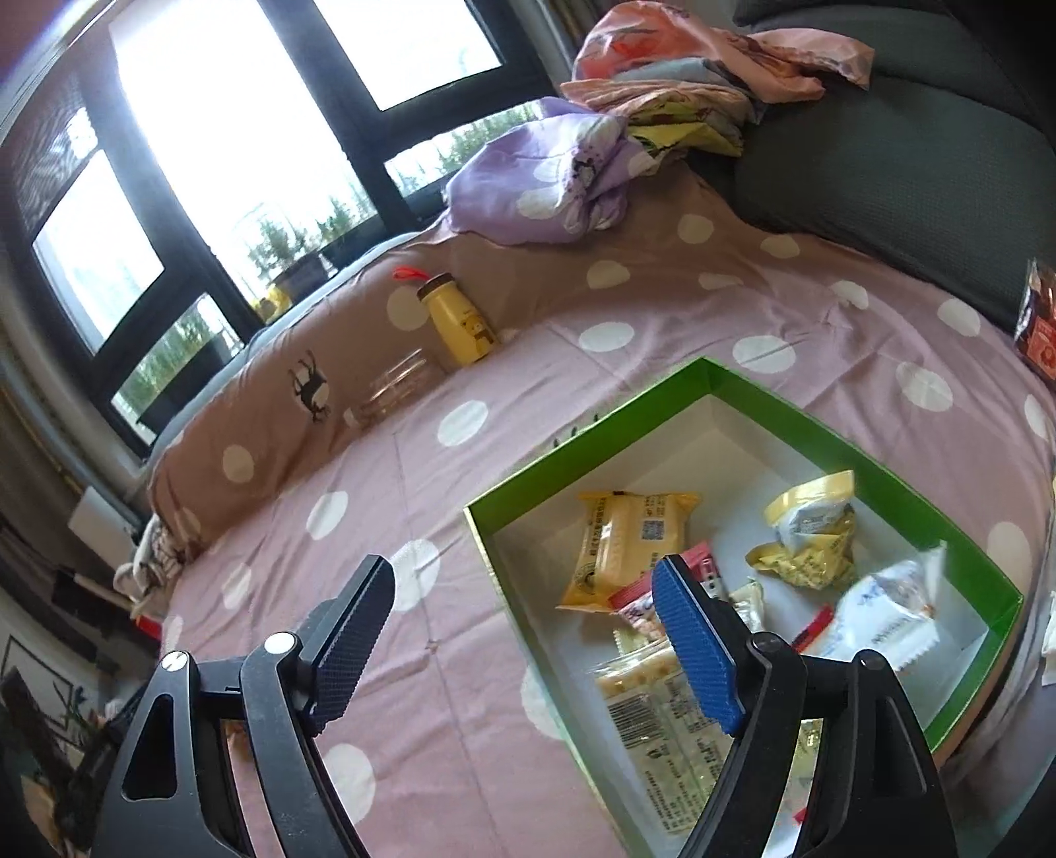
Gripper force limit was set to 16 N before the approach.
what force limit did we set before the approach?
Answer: It was set to 16 N.
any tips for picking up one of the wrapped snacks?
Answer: Close the fingers gently on the wrapper so whatever's inside doesn't get crushed.
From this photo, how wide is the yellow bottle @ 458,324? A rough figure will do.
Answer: 0.06m
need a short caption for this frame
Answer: Robot gripper reaching over a polka-dot cover beside a box of packaged snacks.
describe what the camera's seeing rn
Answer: A two-finger gripper is over a pink cover with white dots, next to an open green-rimmed box of wrapped snacks, with a yellow bottle, bundled fabric and windows behind.
